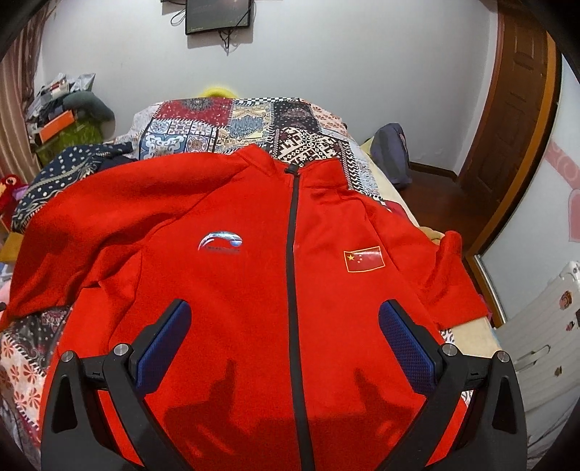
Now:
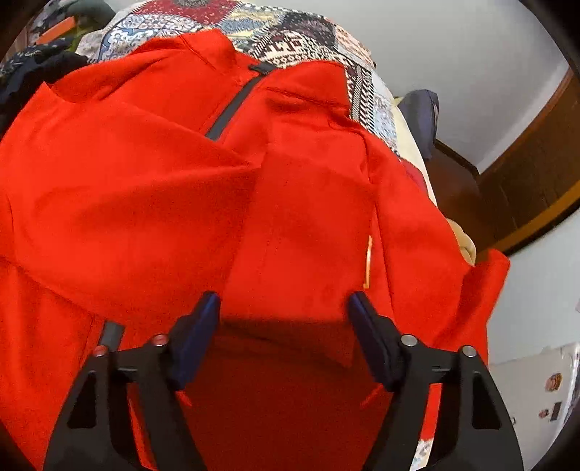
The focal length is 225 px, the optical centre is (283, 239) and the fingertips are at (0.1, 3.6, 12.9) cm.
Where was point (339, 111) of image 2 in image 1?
[343, 188]
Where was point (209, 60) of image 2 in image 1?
[265, 171]
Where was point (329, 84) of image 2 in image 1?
[334, 175]
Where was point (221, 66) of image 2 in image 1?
[272, 174]
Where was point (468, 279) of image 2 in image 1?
[437, 252]
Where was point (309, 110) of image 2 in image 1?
[328, 192]
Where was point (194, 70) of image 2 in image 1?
[261, 180]
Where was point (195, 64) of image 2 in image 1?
[260, 175]
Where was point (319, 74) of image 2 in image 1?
[327, 170]
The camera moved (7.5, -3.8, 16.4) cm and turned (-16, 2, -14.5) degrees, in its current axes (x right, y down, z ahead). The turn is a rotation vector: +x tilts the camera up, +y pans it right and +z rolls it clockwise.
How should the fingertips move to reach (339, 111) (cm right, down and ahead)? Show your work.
Match in image 1: (343, 188)
Lens distortion: too large to triangulate
Depth ≈ 20.3 cm
Right of the camera ≈ 5.9 cm
Down from the camera ≈ -13.5 cm
From the fingertips = (right, down, depth) - fingertips = (5.9, -13.5, 20.3) - (0.1, 3.6, 12.9) = (5.8, -17.1, 7.4) cm
Between the fingers? no
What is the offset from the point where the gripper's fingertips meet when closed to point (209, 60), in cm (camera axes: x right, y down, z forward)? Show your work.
Match in image 1: (265, 171)
Lens distortion: too large to triangulate
Depth ≈ 16.6 cm
Right of the camera ≈ -7.5 cm
Down from the camera ≈ -18.4 cm
From the fingertips = (right, down, depth) - fingertips = (-7.5, -18.4, 16.6) - (0.1, 3.6, 12.9) = (-7.6, -22.0, 3.7) cm
Between the fingers? no
